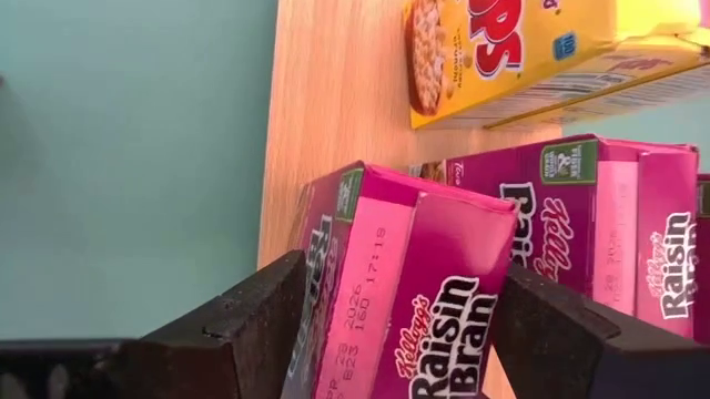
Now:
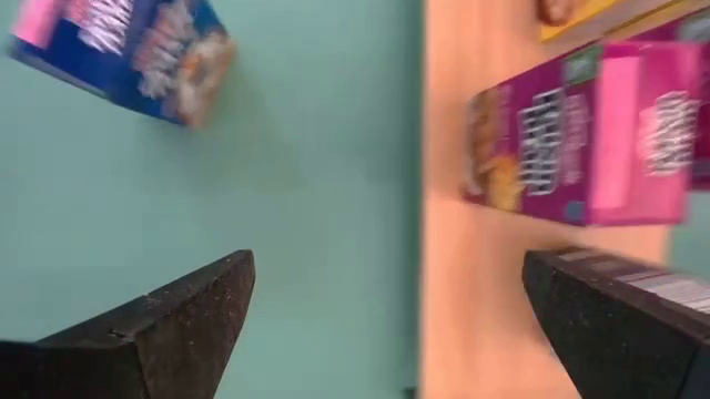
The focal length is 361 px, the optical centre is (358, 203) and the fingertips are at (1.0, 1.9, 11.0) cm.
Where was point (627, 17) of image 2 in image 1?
[501, 116]
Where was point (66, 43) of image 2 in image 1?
out of view
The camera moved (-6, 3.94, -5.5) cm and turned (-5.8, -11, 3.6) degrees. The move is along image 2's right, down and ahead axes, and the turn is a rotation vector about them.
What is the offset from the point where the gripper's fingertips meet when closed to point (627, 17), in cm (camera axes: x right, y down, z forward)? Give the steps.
Same point in image 1: (501, 116)
Lens distortion: small, but there's too little parallax to triangulate reliably
Depth ≈ 21.6 cm
Right of the camera ≈ 16.4 cm
Down from the camera ≈ -11.3 cm
Offset = (right, down, depth) − fingertips = (16.4, -11.3, 21.6) − (1.0, 1.9, 11.0) = (15.4, -13.2, 10.6) cm
Between the fingers? no
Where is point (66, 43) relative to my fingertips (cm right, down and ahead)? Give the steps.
Same point in image 1: out of view, so can't triangulate
Depth ≈ 14.7 cm
Right of the camera ≈ -12.1 cm
Down from the camera ≈ -6.6 cm
Offset = (right, down, depth) − fingertips = (-12.1, -6.6, 14.7) − (1.0, 1.9, 11.0) = (-13.1, -8.5, 3.7) cm
Between the fingers? no
